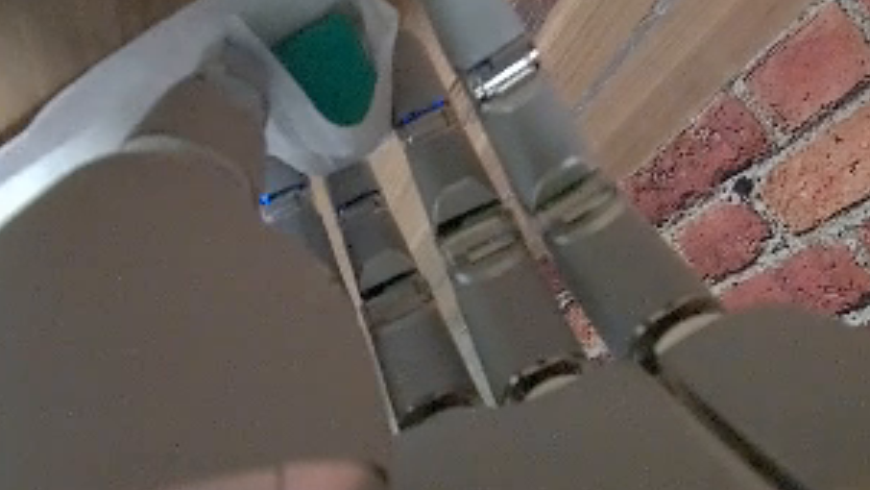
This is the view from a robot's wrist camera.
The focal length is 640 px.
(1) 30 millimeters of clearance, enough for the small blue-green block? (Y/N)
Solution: Y
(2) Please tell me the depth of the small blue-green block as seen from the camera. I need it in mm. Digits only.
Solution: 131
